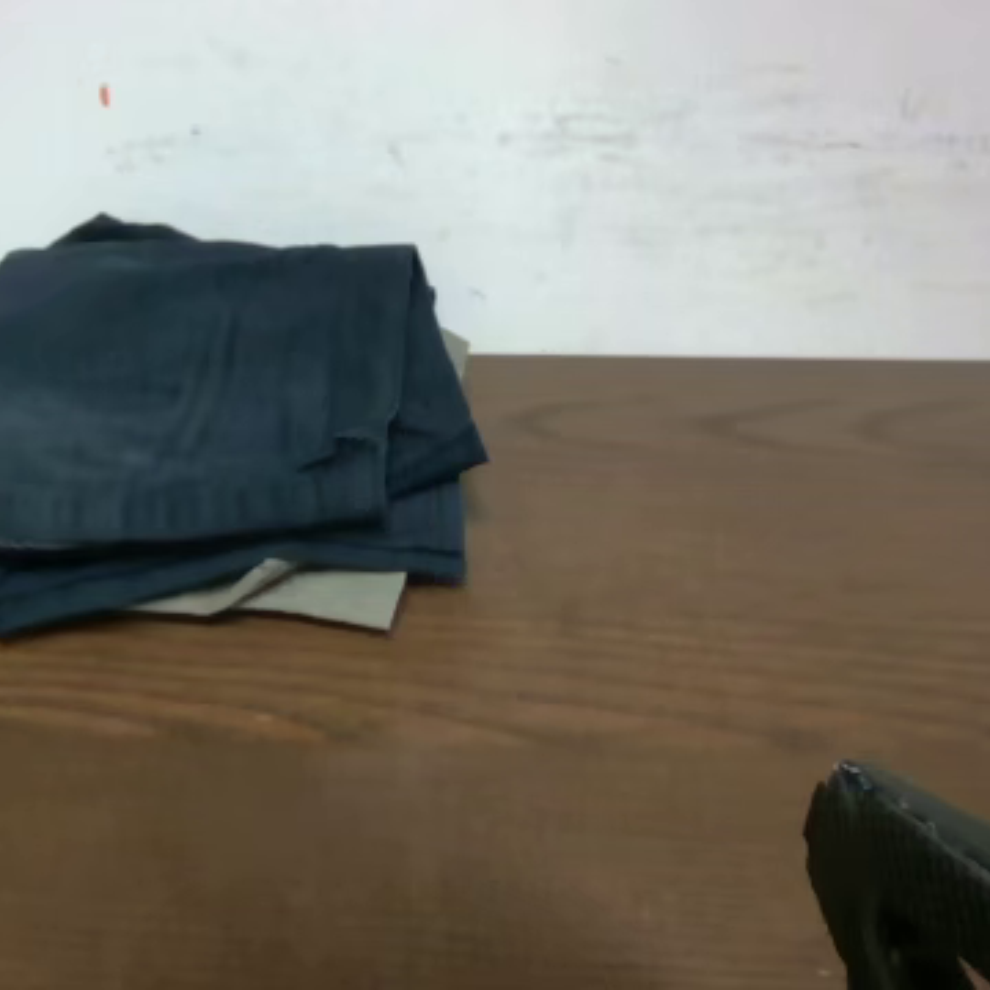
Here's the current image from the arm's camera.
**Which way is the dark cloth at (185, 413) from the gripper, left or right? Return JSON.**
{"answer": "left"}

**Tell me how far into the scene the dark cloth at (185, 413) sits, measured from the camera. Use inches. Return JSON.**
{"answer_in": 16.3}

